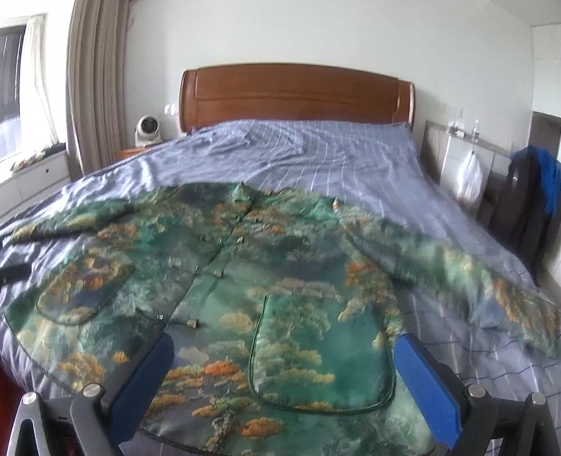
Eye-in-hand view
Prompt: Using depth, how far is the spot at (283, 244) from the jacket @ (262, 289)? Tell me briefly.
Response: Roughly 12.0 cm in a straight line.

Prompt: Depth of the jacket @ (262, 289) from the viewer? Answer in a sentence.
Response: It's roughly 30.0 cm from the lens.

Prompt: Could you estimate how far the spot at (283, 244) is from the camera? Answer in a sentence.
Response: It's about 40.7 cm away.

